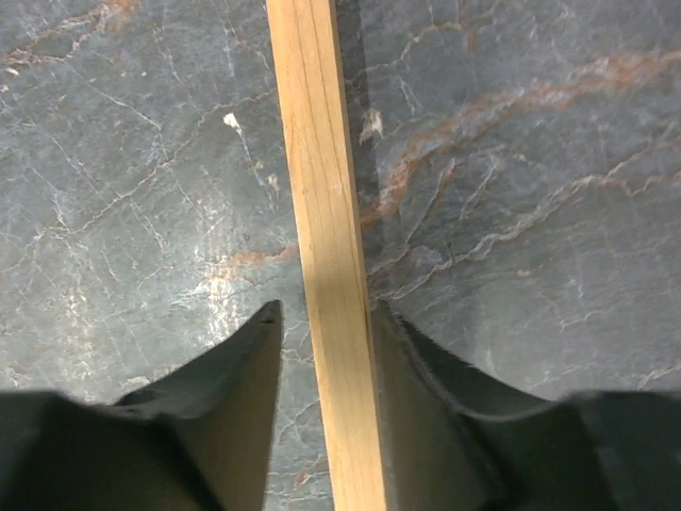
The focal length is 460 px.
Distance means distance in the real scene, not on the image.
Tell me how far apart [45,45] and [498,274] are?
0.178 m

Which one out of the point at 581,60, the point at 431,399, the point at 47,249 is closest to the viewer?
the point at 431,399

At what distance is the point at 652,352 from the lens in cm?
15.2

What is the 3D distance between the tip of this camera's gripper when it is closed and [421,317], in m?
0.034

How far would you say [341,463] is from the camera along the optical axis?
0.167 m

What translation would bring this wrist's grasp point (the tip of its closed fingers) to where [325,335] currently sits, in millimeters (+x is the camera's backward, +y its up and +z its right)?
(-7, -10, -2)

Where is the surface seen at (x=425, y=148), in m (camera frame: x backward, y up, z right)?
(-0.150, 0.035, 0.027)

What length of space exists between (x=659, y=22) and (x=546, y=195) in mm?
57

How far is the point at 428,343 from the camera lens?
0.106 meters

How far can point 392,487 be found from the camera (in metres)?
0.172

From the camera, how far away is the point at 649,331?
151mm

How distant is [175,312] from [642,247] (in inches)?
6.42

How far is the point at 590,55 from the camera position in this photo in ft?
0.453

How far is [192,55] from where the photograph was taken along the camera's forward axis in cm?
15.5

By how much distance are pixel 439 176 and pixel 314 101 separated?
47 millimetres

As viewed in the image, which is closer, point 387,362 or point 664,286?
point 387,362

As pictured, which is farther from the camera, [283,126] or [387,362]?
[283,126]

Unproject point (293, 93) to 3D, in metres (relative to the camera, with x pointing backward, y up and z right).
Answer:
(-0.143, 0.050, -0.015)

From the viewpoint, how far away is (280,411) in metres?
0.176

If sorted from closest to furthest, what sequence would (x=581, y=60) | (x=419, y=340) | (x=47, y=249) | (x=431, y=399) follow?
(x=431, y=399) < (x=419, y=340) < (x=581, y=60) < (x=47, y=249)

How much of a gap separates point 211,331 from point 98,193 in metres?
0.067

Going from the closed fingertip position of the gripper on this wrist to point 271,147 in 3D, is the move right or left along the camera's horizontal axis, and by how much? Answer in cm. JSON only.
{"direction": "left", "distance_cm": 2.0}

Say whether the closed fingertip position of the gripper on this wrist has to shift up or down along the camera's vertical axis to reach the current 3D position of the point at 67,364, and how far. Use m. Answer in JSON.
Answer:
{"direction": "down", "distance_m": 0.027}

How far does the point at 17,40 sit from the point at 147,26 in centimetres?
5.1

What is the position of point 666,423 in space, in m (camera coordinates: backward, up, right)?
(-0.033, -0.012, 0.023)

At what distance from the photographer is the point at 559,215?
148 millimetres

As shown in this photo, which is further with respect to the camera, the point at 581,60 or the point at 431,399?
the point at 581,60
